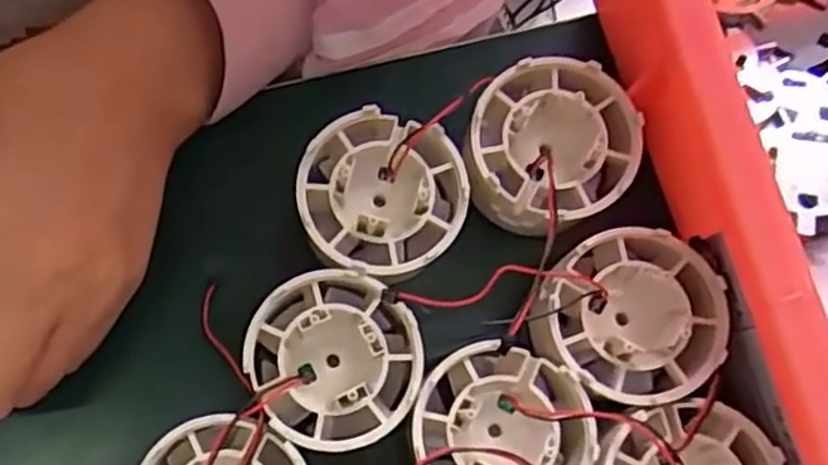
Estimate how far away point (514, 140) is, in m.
0.237
